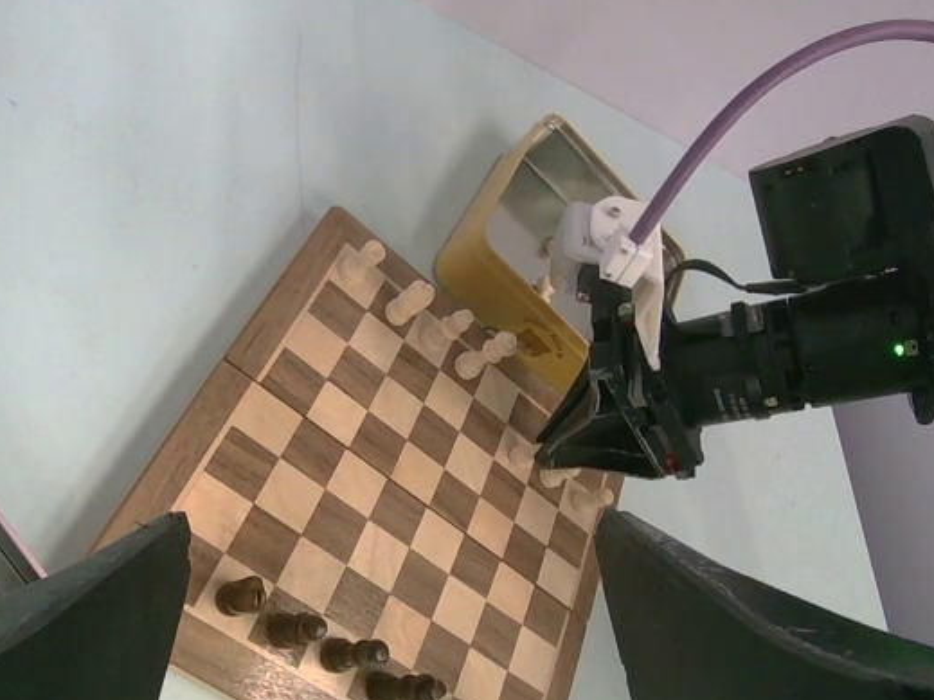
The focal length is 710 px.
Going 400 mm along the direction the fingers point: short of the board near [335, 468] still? no
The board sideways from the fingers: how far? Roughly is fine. 33 mm left
